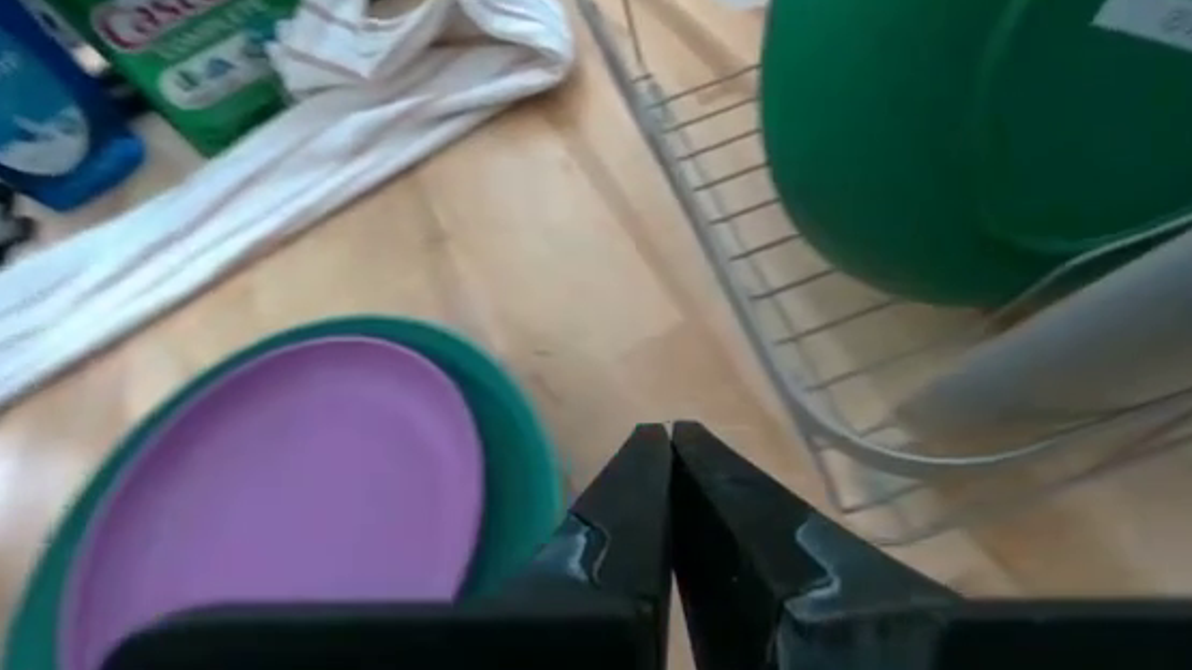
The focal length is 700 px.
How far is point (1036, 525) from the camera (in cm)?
26.9
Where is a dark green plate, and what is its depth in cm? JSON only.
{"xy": [522, 464], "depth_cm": 30.1}
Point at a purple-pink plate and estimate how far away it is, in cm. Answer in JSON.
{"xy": [297, 494], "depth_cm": 34.0}
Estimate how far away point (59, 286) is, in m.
0.496
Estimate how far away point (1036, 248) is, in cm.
23.7
